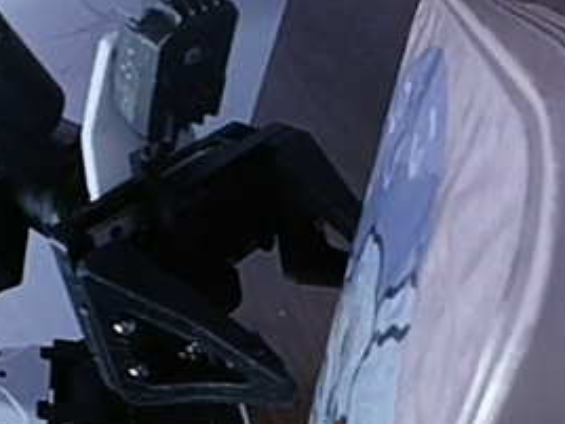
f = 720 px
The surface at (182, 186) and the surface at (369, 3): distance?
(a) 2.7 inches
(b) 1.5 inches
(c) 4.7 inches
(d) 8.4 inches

d

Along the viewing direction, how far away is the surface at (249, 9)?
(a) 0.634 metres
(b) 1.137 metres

a

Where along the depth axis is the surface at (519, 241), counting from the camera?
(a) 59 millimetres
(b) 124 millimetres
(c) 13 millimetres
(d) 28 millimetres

a

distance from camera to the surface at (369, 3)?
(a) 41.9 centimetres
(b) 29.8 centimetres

a

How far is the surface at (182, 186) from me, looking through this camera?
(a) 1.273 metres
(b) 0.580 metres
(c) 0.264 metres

c

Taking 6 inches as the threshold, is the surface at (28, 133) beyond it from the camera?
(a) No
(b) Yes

b

